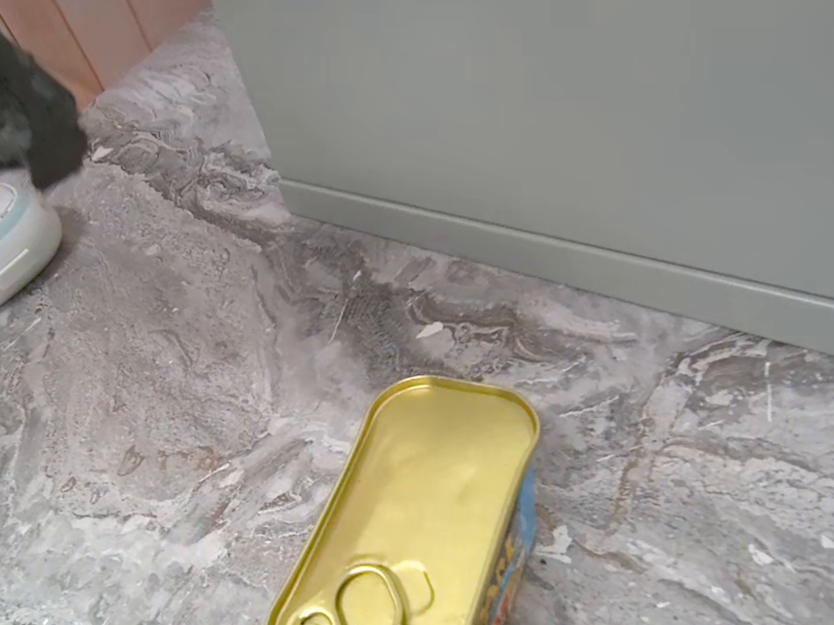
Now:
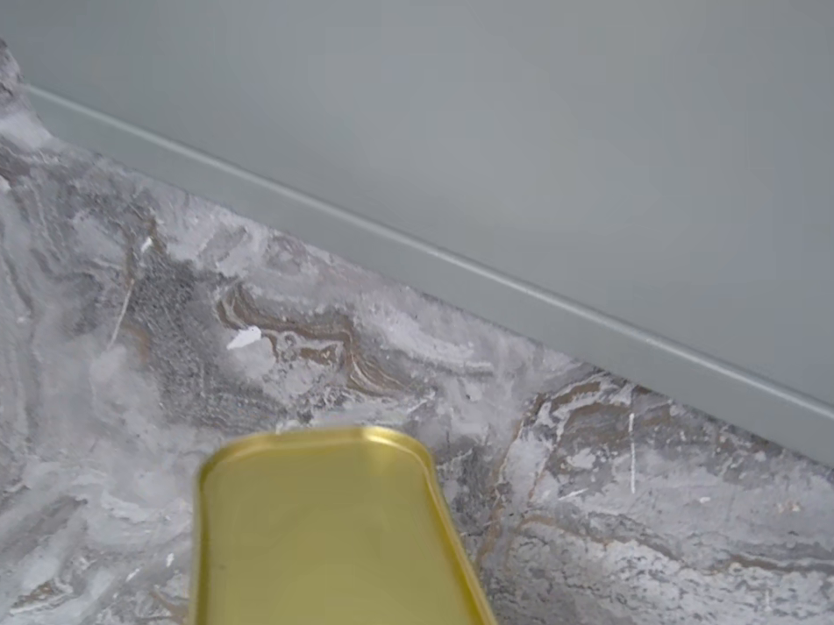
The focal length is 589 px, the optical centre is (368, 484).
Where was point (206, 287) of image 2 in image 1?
[401, 299]
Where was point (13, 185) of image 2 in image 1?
[264, 247]
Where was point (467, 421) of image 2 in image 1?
[614, 375]
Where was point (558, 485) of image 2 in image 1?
[697, 418]
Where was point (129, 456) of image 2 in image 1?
[343, 411]
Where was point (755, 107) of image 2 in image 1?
[831, 75]
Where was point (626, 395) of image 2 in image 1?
[762, 349]
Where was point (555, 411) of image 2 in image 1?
[694, 364]
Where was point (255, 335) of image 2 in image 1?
[438, 327]
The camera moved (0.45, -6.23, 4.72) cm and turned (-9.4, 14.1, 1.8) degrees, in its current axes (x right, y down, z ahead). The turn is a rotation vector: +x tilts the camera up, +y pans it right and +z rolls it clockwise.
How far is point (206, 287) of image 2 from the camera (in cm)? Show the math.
In image 1: (401, 299)
Lens distortion: small, but non-square pixels can throw off triangulation
Depth by eye ≈ 22.1 cm
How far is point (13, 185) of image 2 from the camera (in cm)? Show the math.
In image 1: (264, 247)
Lens distortion: small, but non-square pixels can throw off triangulation
Depth by eye ≈ 25.0 cm
